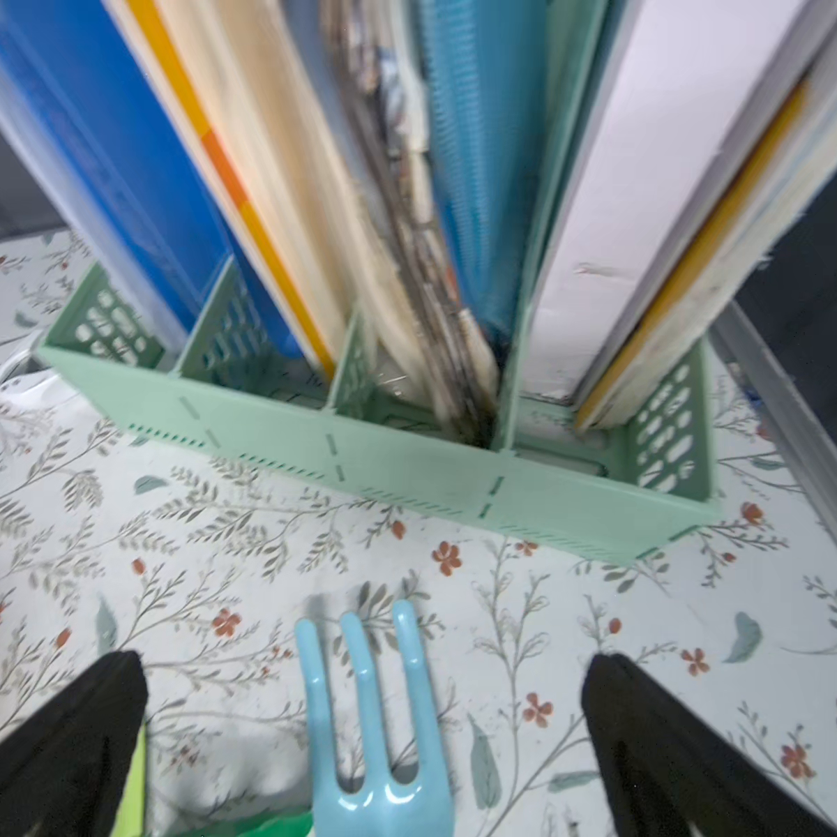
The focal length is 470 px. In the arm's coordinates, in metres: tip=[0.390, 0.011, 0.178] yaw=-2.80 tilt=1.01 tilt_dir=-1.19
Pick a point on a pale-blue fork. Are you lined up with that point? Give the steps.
Pale-blue fork: at (370, 723)
Spot straight below the gripper: (395, 702)
Offset right in the image ≈ -0.012 m
Offset up in the image ≈ -0.008 m
Image right, in the arm's axes = (cos(yaw), sin(yaw)) = (cos(-2.80), sin(-2.80)) = (-0.942, -0.335)
Image up, in the arm's axes = (-sin(yaw), cos(yaw)) = (0.335, -0.942)
Move = offset right × image right + offset up × image up = -0.012 × (-0.942, -0.335) + (-0.008) × (0.335, -0.942) = (0.009, 0.012) m
New position = tip + move = (0.390, 0.011) + (0.009, 0.012) = (0.399, 0.023) m
Length of the move = √(0.009² + 0.012²) = 0.015 m
Lined up (within 0.02 m)? 0.015 < 0.02, so yes
